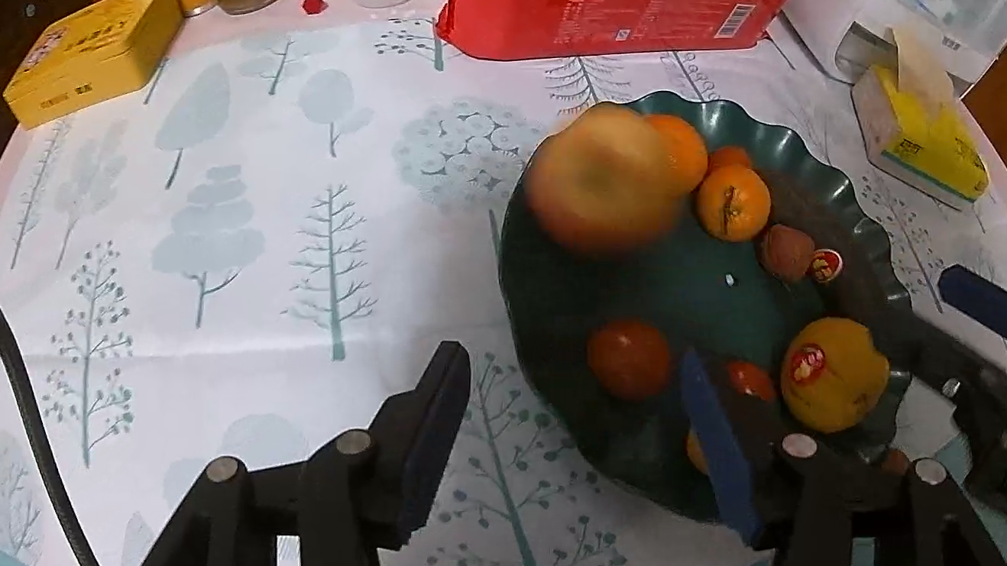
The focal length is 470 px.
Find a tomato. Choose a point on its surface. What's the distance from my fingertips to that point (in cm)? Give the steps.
Where the fingertips would meet: pixel (569, 357), depth ≈ 13.1 cm
Tomato: pixel (626, 352), depth ≈ 18.1 cm
Forward = object depth − fingertip depth = 18.1 − 13.1 = 5.0 cm
Right of the fingertips ≈ 2.2 cm
Down from the fingertips ≈ 1.2 cm
Straight-line distance = √(forward² + right² + down²) = √(5.0² + 2.2² + 1.2²) = 5.6 cm
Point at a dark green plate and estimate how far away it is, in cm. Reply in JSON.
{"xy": [707, 290], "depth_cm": 23.2}
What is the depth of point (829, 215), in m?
0.241
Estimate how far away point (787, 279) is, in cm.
23.1
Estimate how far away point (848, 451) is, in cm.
18.6
